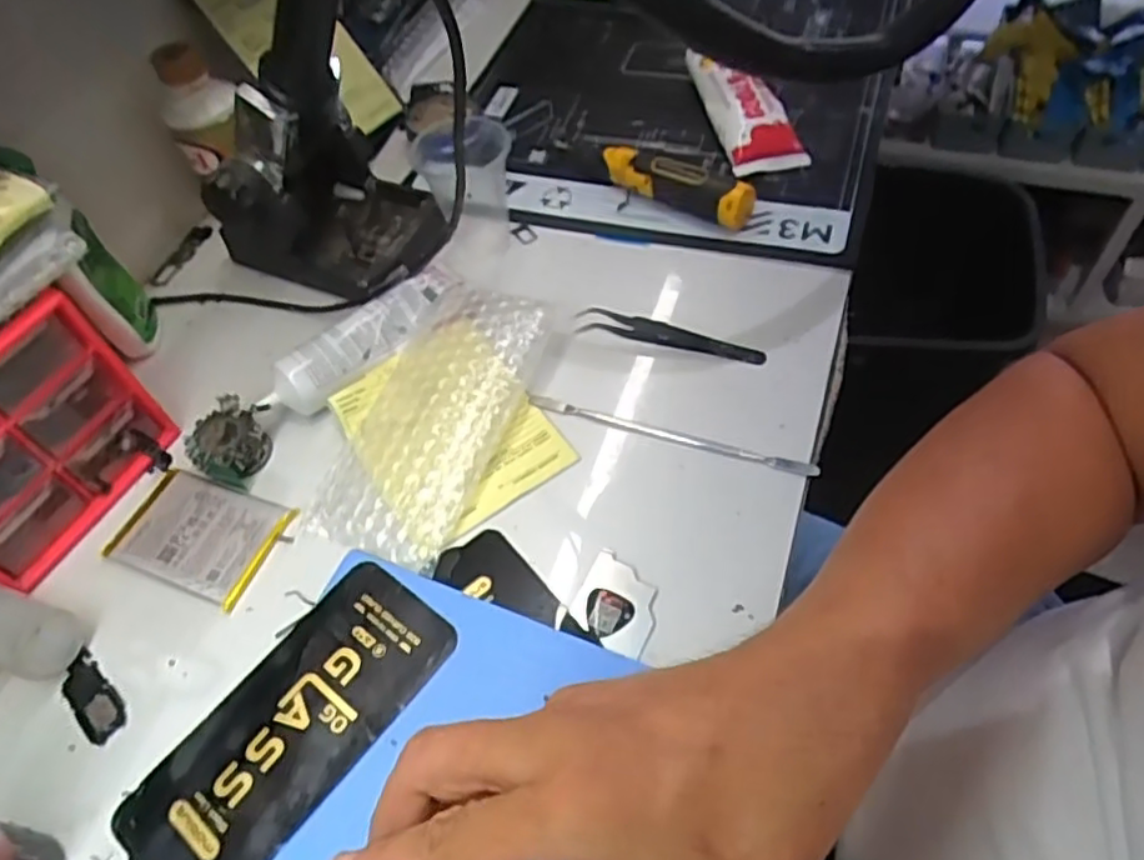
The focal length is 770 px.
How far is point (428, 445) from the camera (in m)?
0.44
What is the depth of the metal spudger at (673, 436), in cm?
44.1
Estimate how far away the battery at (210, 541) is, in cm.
43.9
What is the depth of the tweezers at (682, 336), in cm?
47.7
